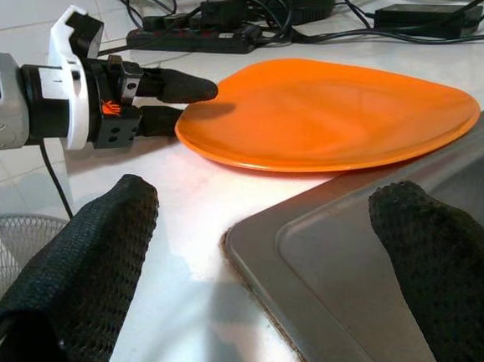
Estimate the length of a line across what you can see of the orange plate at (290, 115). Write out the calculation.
Real span ≈ 23.0 cm
Edges: (182, 115), (478, 115)
Span in the image = 478 − 182 = 296 px
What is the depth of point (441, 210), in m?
0.077
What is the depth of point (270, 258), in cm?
16.2
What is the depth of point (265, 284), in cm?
14.9
